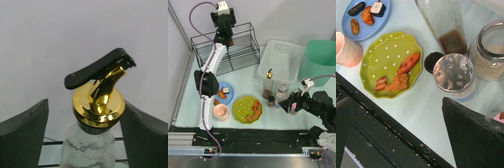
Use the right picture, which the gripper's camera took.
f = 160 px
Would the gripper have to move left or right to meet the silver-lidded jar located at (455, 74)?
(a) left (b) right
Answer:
b
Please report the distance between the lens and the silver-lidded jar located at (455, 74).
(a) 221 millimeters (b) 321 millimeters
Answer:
a
